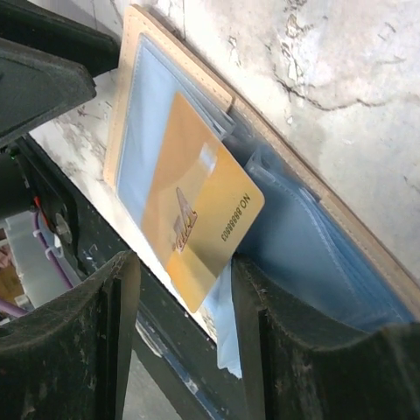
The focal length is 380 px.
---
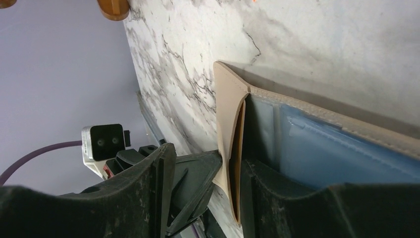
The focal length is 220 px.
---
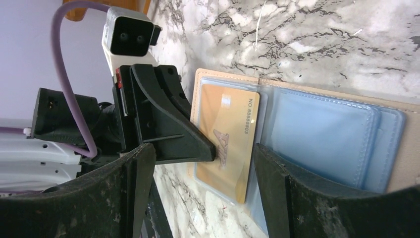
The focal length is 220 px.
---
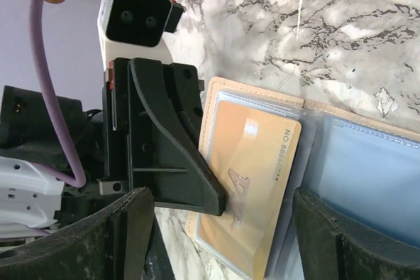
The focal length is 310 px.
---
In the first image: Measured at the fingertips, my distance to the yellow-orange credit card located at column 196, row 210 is 2.0 cm.
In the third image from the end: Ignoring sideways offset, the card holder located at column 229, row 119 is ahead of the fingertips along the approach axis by 1.3 cm.
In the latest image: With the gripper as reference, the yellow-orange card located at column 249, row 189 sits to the right.
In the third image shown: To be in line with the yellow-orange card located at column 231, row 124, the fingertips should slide 2.1 cm right.
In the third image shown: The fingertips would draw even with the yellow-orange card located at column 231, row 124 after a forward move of 1.9 cm.
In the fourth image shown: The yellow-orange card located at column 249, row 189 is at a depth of 15.8 cm.
